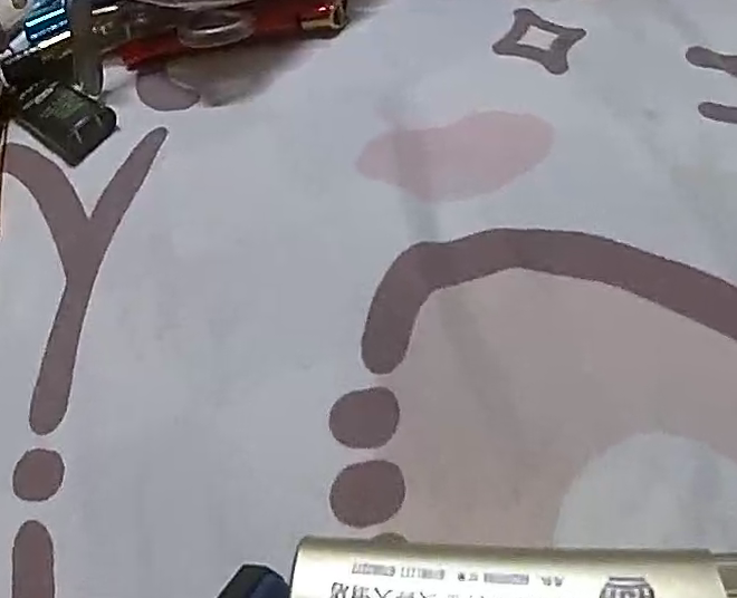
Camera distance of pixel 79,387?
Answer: 14.5 cm.
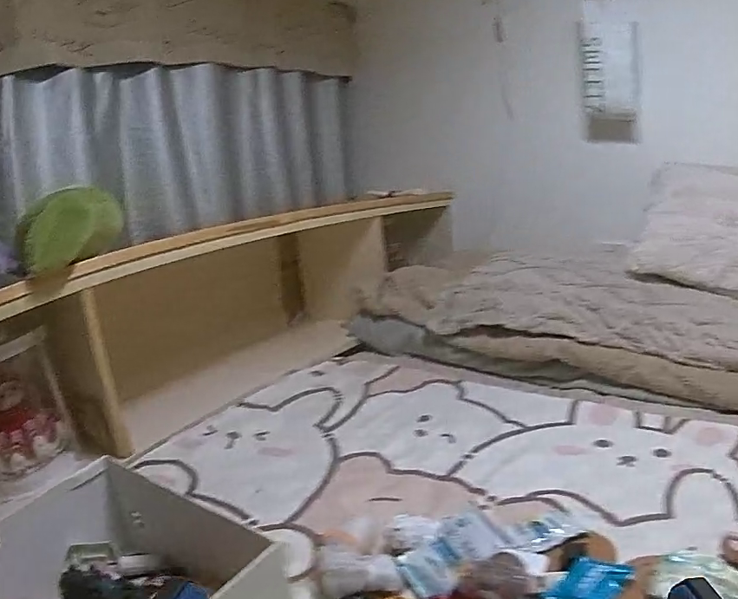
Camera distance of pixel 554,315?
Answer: 89.8 cm.
